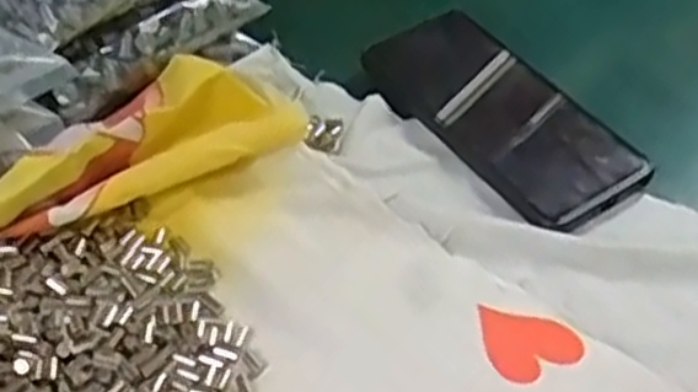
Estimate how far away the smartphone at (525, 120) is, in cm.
51.6
